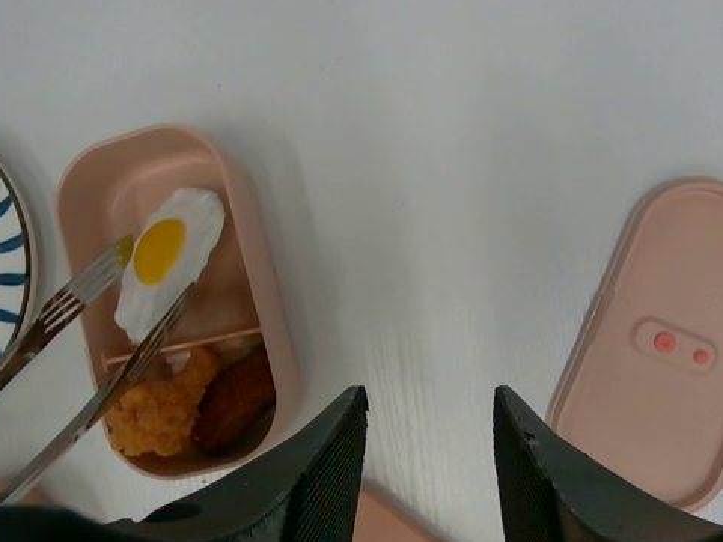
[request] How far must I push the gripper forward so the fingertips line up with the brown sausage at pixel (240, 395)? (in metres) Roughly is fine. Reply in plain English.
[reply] To be level with the brown sausage at pixel (240, 395), the gripper must still advance 0.10 metres.
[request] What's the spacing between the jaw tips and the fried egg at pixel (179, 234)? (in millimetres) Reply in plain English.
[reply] The distance separating the fried egg at pixel (179, 234) from the fingertips is 247 millimetres.
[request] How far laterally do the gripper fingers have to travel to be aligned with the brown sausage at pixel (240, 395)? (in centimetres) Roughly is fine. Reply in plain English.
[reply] Measured sideways from the fingers, the position of the brown sausage at pixel (240, 395) is 11 centimetres to the left.
